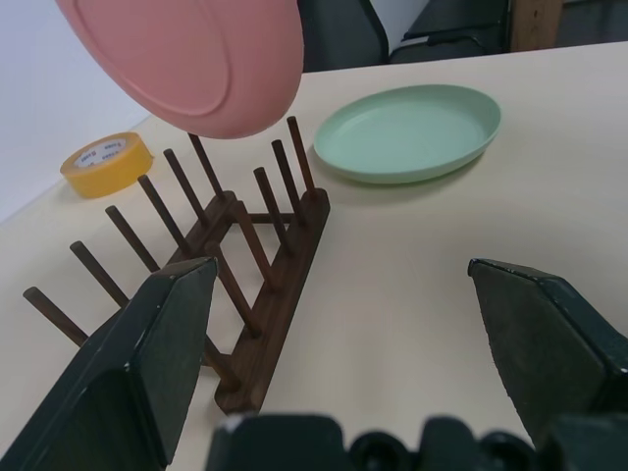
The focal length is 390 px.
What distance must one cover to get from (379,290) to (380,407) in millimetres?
84

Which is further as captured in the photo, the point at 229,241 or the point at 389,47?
the point at 389,47

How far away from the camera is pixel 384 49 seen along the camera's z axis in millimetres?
1079

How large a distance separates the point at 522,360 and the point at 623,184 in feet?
0.966

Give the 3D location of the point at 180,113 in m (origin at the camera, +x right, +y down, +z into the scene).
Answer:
(-0.092, -0.088, 0.269)

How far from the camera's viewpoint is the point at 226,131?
0.275m

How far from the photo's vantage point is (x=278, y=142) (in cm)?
26.1

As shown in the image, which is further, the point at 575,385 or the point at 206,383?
the point at 206,383

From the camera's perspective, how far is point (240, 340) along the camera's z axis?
0.244 meters

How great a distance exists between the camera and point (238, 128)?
26.8 centimetres

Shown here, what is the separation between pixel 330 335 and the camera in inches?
9.95

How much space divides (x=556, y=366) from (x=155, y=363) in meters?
0.072

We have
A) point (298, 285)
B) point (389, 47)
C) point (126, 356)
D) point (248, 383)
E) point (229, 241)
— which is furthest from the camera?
point (389, 47)

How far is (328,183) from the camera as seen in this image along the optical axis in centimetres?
38.7

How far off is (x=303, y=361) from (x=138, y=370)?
0.192 metres

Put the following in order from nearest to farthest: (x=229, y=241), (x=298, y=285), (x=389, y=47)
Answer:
(x=298, y=285), (x=229, y=241), (x=389, y=47)

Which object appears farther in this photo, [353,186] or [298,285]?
[353,186]

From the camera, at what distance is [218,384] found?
0.796ft

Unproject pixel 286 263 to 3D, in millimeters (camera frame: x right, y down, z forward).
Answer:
(-19, 18, 287)

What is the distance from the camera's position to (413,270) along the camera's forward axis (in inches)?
10.92

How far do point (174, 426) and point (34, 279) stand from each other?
0.403 meters

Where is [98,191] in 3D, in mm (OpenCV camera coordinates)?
(-270, -61, 488)
